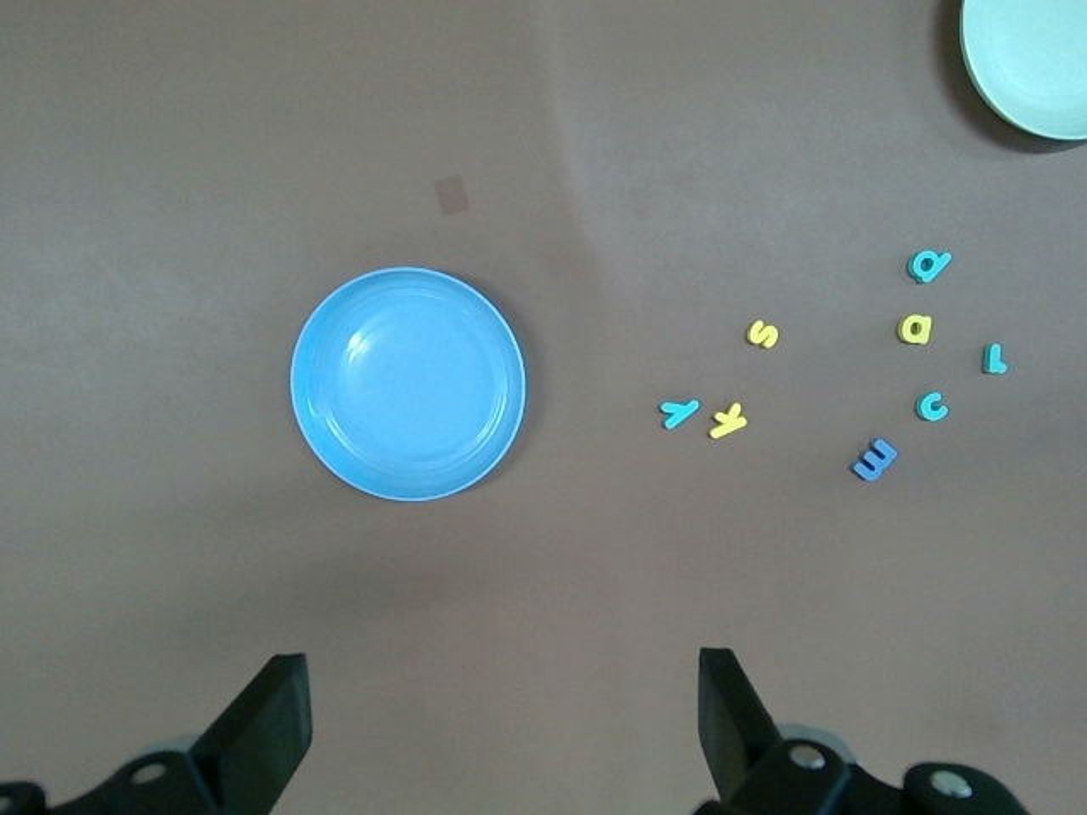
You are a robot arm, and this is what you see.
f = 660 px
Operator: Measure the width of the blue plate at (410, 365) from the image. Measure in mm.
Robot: about 195 millimeters
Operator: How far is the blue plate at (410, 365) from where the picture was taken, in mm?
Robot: about 569 millimeters
